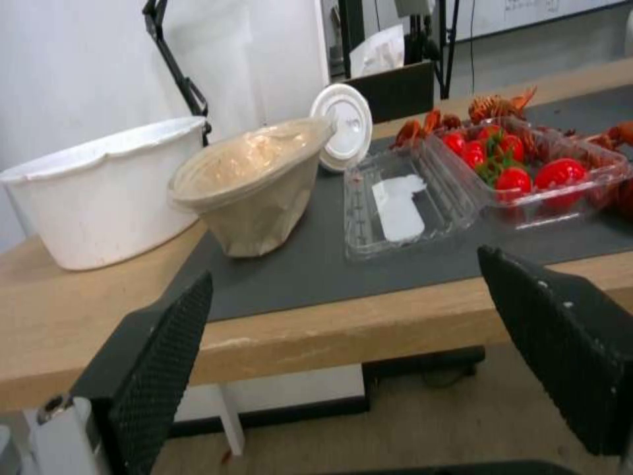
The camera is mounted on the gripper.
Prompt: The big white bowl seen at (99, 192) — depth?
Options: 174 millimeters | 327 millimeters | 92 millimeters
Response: 327 millimeters

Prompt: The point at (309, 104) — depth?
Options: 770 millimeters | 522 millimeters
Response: 770 millimeters

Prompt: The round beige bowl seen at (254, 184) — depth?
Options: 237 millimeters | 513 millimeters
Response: 237 millimeters

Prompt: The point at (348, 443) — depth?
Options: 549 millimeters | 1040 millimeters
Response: 1040 millimeters

